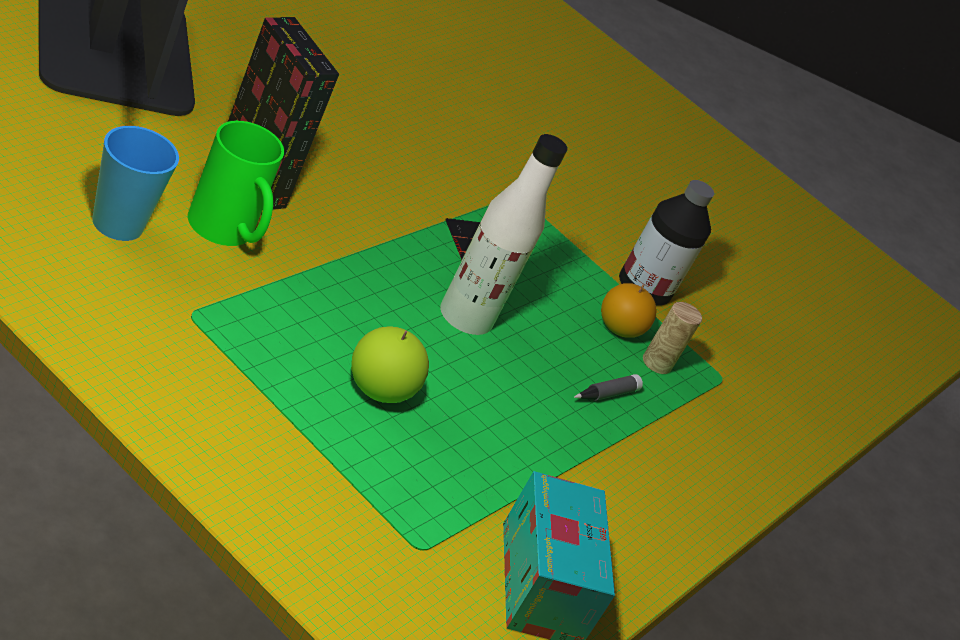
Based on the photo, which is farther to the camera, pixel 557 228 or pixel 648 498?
pixel 557 228

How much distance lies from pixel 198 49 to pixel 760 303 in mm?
727

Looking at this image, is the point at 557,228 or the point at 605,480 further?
the point at 557,228

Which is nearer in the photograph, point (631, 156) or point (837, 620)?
point (631, 156)

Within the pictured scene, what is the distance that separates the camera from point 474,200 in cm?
196.2

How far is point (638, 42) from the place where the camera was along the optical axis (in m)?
4.544

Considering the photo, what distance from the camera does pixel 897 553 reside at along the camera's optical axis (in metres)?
3.326

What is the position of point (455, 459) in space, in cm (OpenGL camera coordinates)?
(-2.3, -13.3, -161.7)

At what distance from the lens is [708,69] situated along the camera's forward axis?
15.038 feet

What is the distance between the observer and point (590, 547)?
58.60 inches

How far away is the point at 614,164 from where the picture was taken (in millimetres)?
2143

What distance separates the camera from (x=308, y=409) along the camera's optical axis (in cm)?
159.1

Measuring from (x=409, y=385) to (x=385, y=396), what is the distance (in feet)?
0.083

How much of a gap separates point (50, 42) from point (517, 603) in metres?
0.837

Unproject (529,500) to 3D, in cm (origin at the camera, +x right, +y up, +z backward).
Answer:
(4.4, -16.2, -152.3)

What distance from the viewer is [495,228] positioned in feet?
5.555

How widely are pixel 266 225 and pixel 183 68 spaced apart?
1.084ft

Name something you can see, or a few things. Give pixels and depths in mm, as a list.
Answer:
- marker [611, 388]: 1765 mm
